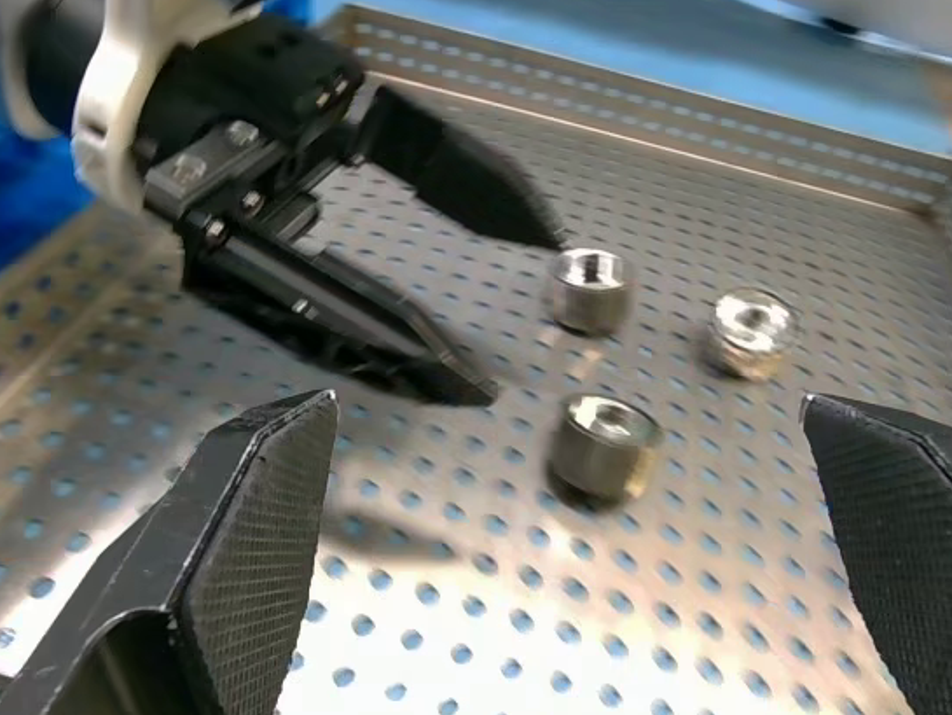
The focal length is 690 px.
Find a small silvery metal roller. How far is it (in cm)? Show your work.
Pixel: (755, 331)
Endpoints: (742, 376), (764, 291)
Span in pixels = √((764 - 742)² + (376 - 291)²) = 88 px
True span ≈ 4.0 cm
Depth = focal length × true span / span in pixels = 690 × 4.0 / 88 = 31.4 cm
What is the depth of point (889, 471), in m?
0.080
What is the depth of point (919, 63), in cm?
62.0
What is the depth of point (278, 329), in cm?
18.5
